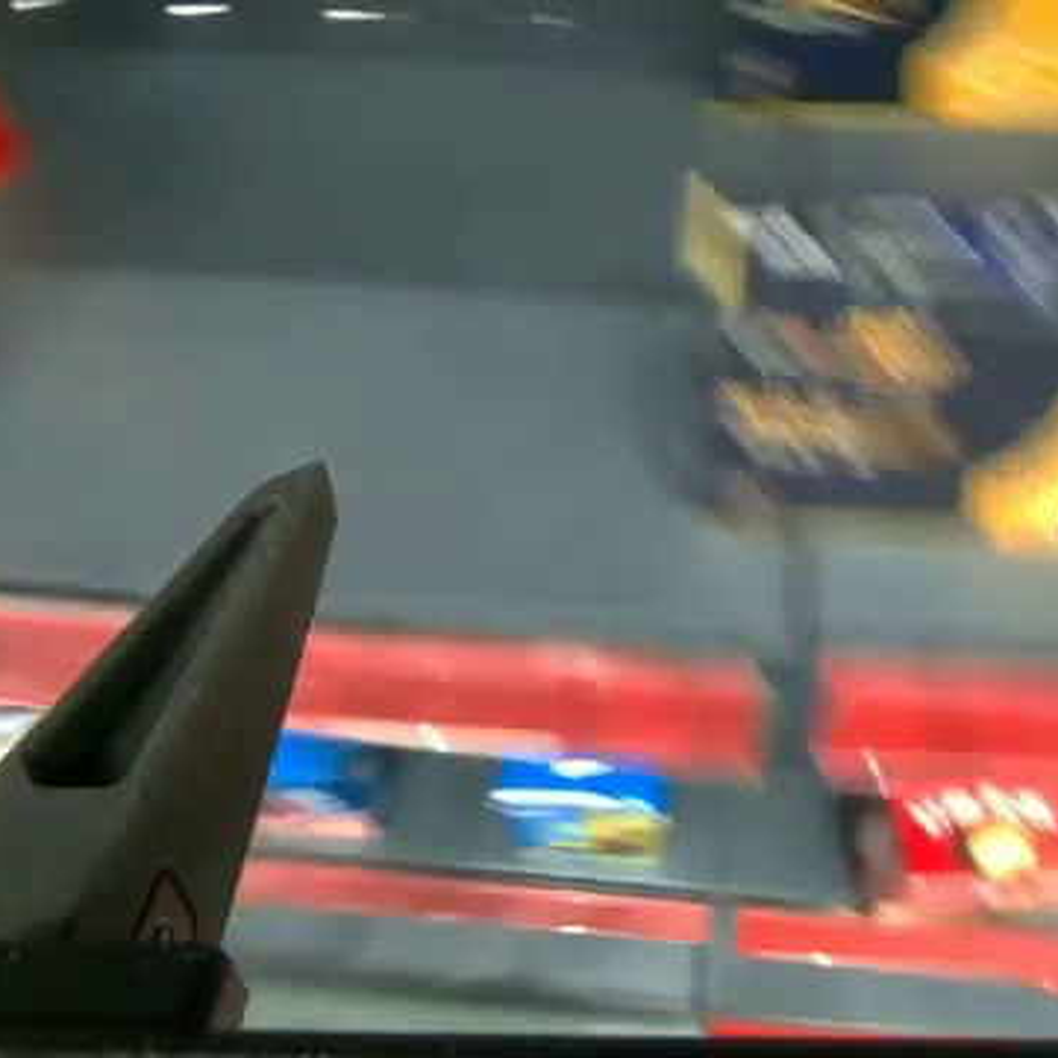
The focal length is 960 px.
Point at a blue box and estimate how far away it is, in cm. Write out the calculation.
Location: (580, 806)
Edges: (492, 798), (668, 814)
Span in the image = √((668 - 492)² + (814 - 798)²) = 177 px
Actual span ≈ 10.4 cm
Distance from the camera = focal length × actual span / span in the image = 960 × 10.4 / 177 = 56.4 cm
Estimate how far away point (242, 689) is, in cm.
9.4
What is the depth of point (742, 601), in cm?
29.6
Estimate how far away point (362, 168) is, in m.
0.40
